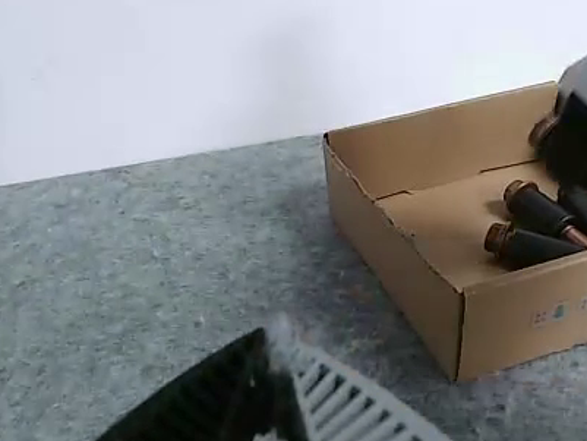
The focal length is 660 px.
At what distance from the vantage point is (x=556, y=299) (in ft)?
0.850

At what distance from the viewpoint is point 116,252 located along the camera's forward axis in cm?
37.7

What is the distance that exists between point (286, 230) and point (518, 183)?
0.134m

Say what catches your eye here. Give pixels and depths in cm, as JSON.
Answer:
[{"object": "plain white wall", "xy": [136, 6], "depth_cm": 42.4}, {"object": "cardboard box", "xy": [502, 328], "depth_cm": 25.8}]

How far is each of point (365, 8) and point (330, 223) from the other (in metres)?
0.163

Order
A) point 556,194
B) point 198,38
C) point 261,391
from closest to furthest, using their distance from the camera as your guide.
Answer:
point 261,391, point 556,194, point 198,38

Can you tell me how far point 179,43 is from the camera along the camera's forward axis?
0.439 meters

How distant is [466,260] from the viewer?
0.339 metres

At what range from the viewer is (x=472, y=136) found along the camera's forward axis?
0.394 metres

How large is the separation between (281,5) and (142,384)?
268 millimetres

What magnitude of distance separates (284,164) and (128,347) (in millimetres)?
187

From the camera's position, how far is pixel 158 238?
1.268 ft

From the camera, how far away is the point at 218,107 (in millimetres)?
466

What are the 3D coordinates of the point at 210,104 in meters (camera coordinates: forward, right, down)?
(0.463, -0.058, -0.080)

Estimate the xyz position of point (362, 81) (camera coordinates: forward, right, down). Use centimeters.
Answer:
(47.7, 5.0, -10.0)

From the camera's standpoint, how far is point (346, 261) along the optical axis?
1.149ft

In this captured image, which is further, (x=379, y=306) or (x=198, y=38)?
(x=198, y=38)

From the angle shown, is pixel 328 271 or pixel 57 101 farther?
pixel 57 101
